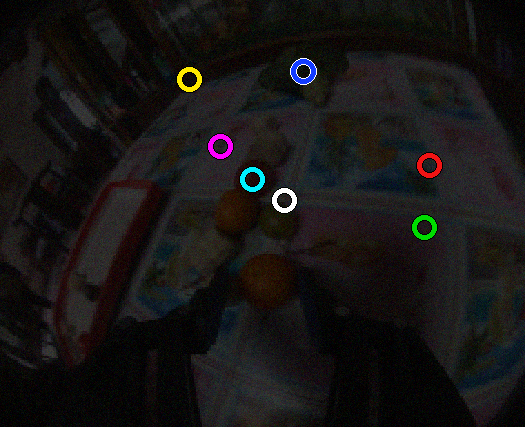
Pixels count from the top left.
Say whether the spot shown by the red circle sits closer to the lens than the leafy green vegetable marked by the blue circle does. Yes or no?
Yes
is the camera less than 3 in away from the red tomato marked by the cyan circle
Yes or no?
No
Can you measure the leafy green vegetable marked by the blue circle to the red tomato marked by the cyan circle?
~6.9 in
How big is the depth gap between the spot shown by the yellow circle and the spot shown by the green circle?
~37.2 in
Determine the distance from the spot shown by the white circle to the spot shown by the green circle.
~4.6 in
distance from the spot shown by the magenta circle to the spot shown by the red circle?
~9.7 in
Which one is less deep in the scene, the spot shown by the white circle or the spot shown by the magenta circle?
The spot shown by the white circle
